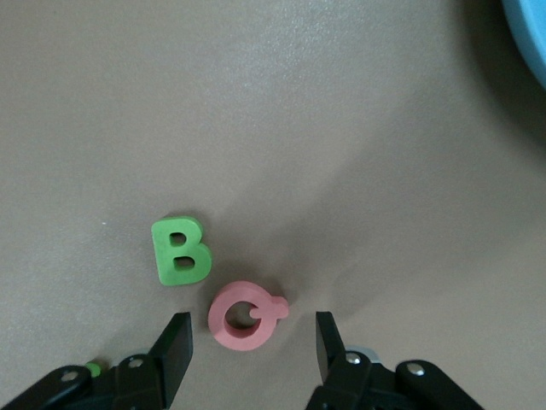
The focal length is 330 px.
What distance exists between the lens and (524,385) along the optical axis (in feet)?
0.59

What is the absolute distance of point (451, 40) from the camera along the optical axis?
151mm

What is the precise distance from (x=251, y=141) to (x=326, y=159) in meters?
0.04

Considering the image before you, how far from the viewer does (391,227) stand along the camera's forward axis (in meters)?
0.16

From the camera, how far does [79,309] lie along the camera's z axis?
0.527 ft

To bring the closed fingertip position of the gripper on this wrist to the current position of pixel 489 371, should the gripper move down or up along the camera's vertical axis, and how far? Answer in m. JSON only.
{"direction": "down", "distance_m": 0.031}

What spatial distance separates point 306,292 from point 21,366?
146mm

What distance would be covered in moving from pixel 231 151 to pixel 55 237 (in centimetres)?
9.3

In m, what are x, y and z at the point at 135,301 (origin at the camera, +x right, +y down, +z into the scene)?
(-0.069, 0.047, 0.162)

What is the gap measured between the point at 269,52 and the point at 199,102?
1.53 inches

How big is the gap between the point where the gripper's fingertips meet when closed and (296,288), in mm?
29

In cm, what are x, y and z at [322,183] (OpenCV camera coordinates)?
(2.3, -1.1, 15.9)

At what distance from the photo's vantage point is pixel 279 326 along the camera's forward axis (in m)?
0.17

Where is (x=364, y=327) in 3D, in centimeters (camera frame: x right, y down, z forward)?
(4.6, 6.3, 17.1)

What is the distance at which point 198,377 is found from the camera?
0.17 meters

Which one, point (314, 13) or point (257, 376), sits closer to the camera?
point (314, 13)

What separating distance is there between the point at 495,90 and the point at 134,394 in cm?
19.0

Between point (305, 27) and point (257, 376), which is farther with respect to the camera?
point (257, 376)

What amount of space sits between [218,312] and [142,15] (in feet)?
0.45

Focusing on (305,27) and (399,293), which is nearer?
(305,27)

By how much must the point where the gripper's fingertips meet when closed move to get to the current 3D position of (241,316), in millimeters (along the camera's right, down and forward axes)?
(-6, -5, 2)

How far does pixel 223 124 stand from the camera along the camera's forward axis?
0.15 metres

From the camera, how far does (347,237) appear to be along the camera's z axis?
0.16m

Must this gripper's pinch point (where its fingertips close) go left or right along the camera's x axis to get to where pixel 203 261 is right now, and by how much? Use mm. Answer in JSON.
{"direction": "left", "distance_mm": 22}

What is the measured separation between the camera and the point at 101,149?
15.0 cm
